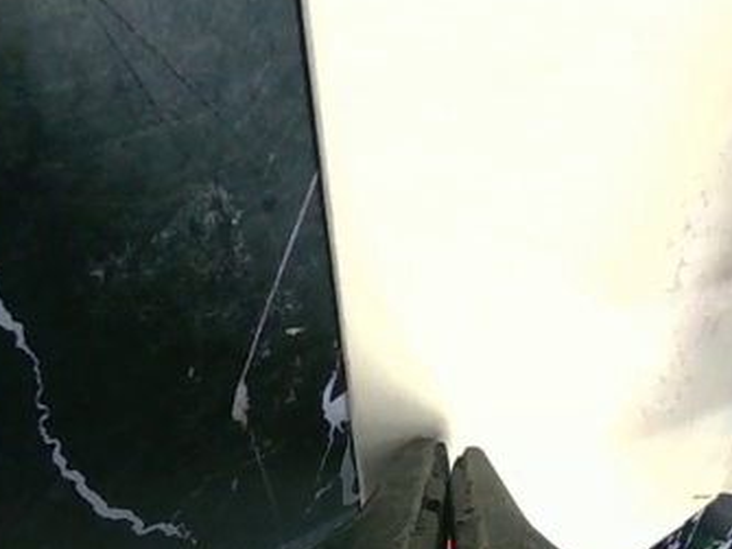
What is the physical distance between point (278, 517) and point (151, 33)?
7.6cm

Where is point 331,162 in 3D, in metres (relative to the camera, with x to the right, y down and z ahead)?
(-0.003, -0.011, 0.098)

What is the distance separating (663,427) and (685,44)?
0.10 metres

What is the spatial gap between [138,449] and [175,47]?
0.05 meters

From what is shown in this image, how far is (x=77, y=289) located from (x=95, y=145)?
14 mm

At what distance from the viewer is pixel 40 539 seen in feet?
0.34

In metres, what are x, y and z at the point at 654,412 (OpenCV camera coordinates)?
(0.061, 0.029, 0.194)

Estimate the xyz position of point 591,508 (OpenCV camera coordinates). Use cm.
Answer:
(5.1, 5.3, 20.6)

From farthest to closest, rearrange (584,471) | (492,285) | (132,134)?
(584,471), (492,285), (132,134)

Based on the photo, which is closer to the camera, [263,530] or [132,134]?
[132,134]

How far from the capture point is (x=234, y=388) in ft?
0.36

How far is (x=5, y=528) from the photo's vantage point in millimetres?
99

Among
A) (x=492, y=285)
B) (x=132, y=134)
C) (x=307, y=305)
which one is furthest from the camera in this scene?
(x=492, y=285)

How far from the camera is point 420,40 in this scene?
9.6cm

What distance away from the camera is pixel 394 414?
0.436ft

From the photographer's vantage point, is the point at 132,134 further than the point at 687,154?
No

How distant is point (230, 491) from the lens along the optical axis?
0.12m

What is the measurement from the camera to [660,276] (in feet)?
0.52

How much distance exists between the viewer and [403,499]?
0.11 meters

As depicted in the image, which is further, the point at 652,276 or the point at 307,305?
the point at 652,276

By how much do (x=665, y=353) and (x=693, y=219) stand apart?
0.118ft

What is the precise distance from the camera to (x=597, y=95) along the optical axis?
0.391 ft
